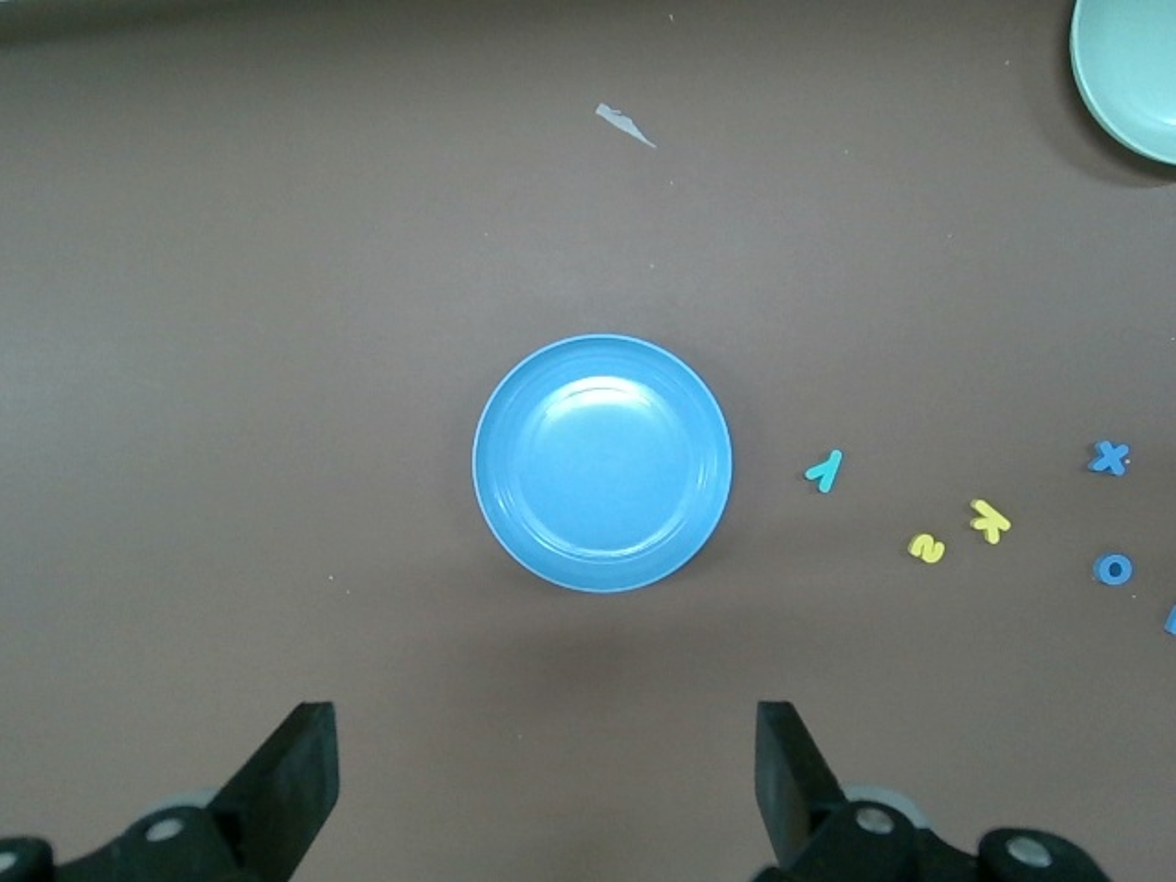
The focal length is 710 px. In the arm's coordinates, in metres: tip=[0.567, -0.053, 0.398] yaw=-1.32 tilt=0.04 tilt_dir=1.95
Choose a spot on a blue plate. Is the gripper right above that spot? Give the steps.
Blue plate: pixel (601, 441)
Where the gripper would land: (602, 481)
Offset right in the image ≈ 0.001 m
Offset up in the image ≈ 0.031 m
Image right, in the arm's axes = (cos(yaw), sin(yaw)) = (cos(-1.32), sin(-1.32)) = (0.248, -0.969)
Image up, in the arm's axes = (-sin(yaw), cos(yaw)) = (0.969, 0.248)
Move = offset right · image right + offset up · image up = 0.001 · (0.248, -0.969) + 0.031 · (0.969, 0.248) = (0.030, 0.007) m
New position = tip + move = (0.567, -0.053) + (0.030, 0.007) = (0.597, -0.046) m
Distance to move = √(0.030² + 0.007²) = 0.031 m
Lined up (within 0.02 m)? 0.031 ≥ 0.02, so no
